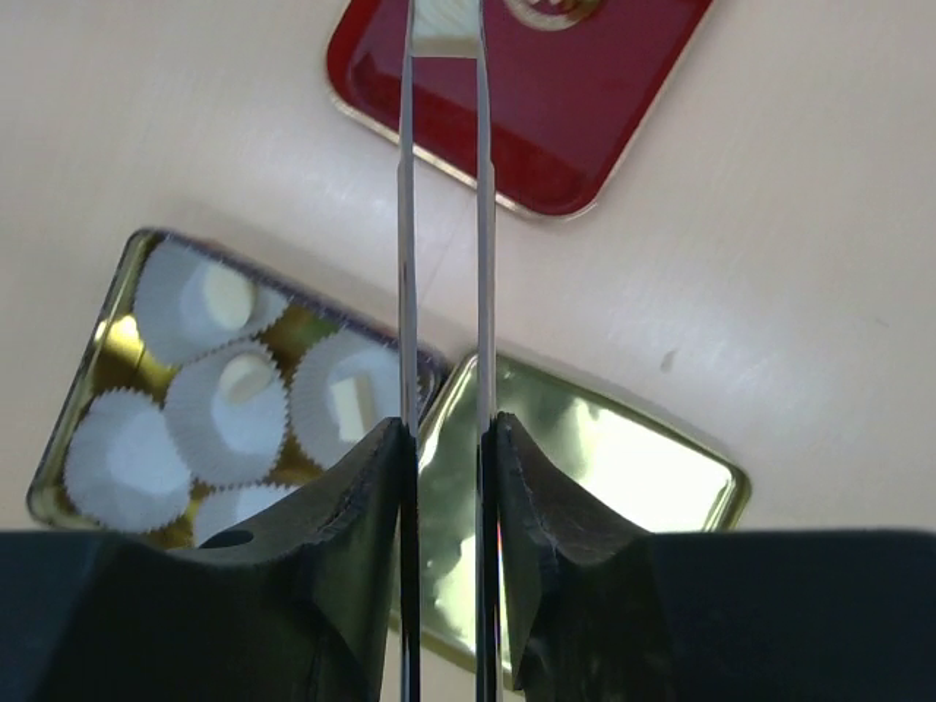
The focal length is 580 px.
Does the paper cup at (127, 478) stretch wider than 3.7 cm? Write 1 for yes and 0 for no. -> 1
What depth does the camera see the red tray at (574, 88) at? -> 31.3 cm.
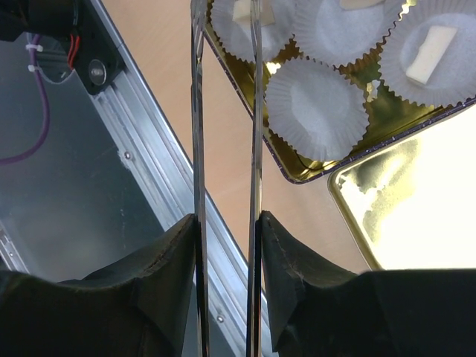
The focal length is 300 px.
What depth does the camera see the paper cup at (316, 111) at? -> 23.6 cm.
